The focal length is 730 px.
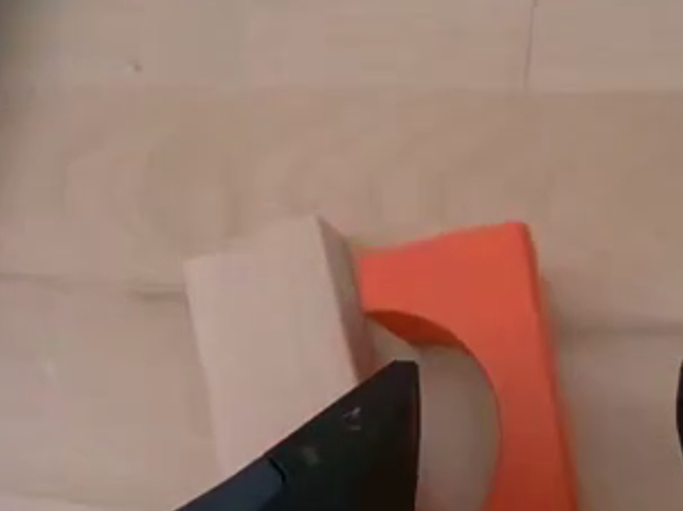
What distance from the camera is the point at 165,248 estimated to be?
0.165m

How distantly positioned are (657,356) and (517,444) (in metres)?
0.040

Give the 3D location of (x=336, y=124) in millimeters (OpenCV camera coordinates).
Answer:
(0, -28, 160)

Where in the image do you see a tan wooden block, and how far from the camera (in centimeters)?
(271, 341), 13.6 centimeters

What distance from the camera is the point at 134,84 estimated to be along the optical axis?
18.1cm

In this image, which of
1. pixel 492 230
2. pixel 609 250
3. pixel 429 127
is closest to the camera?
pixel 492 230

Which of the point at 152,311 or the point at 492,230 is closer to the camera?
the point at 492,230

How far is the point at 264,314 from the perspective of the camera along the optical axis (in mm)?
139

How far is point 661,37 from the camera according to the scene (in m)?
0.141

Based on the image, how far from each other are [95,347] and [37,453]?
0.078 feet

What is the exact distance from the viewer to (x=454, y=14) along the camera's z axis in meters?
0.159

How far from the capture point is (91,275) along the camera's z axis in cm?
16.9

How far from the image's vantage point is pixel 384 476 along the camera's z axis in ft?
0.270

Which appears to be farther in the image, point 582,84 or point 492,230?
point 582,84

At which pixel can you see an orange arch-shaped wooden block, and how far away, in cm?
[533,437], 10.1 cm

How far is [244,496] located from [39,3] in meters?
0.169

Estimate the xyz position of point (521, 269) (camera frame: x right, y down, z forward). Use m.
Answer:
(0.027, 0.002, 0.108)

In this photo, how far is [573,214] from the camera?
137 mm

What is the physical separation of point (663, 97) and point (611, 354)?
0.173 ft
